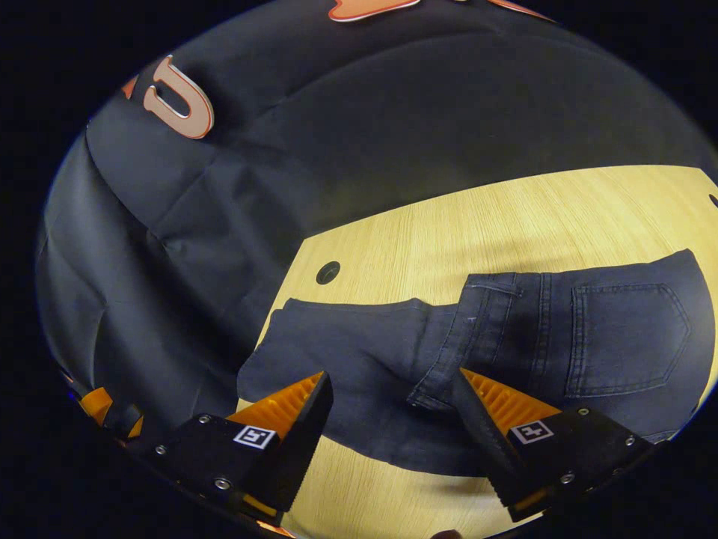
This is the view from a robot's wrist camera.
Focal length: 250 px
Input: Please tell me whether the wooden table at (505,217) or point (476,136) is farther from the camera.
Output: The wooden table at (505,217)
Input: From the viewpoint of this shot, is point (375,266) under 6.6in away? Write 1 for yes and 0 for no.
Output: 0
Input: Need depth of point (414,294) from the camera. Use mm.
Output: 307mm
